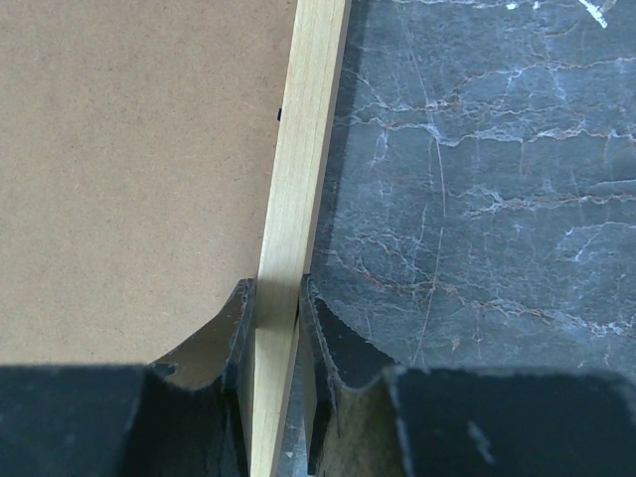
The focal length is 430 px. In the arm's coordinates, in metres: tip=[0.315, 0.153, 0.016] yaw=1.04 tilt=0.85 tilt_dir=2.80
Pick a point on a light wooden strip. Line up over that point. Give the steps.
Light wooden strip: pixel (319, 29)
Where the gripper would land: (279, 288)
Offset right in the picture ≈ 0.015 m
Offset up in the picture ≈ 0.084 m
Picture right, in the arm's axes = (cos(yaw), sin(yaw)) = (cos(1.04), sin(1.04)) = (0.506, 0.862)
Picture up, in the arm's axes = (-sin(yaw), cos(yaw)) = (-0.862, 0.506)
Move = offset right × picture right + offset up × picture up = 0.015 × (0.506, 0.862) + 0.084 × (-0.862, 0.506) = (-0.065, 0.055) m
Target = tip + move = (0.315, 0.153) + (-0.065, 0.055) = (0.250, 0.208) m
Distance to move = √((-0.065)² + 0.055²) = 0.085 m
Lined up to begin with (within 0.02 m)? 0.085 ≥ 0.02, so no
